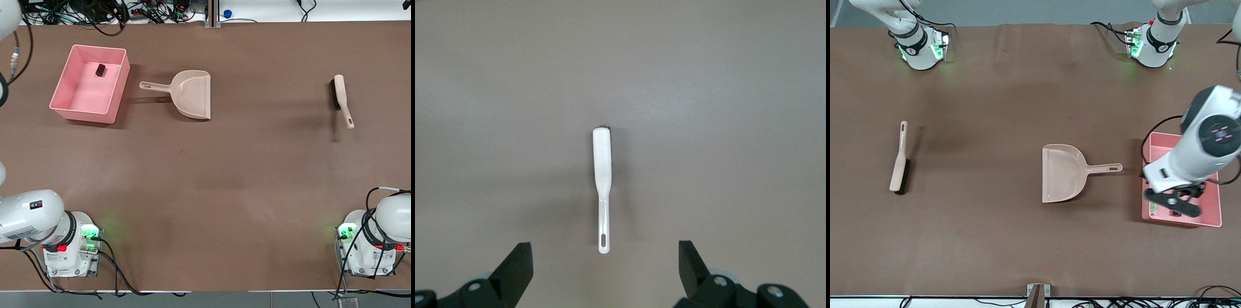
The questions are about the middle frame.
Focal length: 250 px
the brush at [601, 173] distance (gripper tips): 40.8 centimetres
